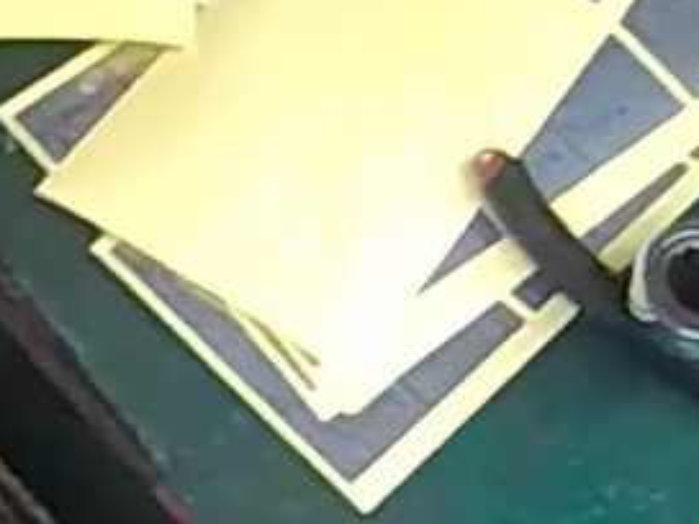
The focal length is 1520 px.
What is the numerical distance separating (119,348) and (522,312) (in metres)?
0.086

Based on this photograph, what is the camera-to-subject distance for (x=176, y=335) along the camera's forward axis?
1.063 ft

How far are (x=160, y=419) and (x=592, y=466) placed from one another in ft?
0.289

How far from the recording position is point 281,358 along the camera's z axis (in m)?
0.320

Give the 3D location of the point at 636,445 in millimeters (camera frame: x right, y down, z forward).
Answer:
(59, 38, 310)

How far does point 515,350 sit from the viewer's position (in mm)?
322

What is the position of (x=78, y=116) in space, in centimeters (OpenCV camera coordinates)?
(-6.2, -3.3, 35.3)

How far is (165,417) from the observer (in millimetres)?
312

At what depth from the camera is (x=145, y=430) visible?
0.309m

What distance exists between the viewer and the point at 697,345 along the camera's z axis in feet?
0.965

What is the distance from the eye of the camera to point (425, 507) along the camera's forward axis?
1.000 feet

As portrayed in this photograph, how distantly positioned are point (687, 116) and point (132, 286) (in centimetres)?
13.1

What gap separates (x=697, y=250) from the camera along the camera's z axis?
0.300 m

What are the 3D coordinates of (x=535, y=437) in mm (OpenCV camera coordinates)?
(38, 36, 312)

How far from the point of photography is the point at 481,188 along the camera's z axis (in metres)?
0.334
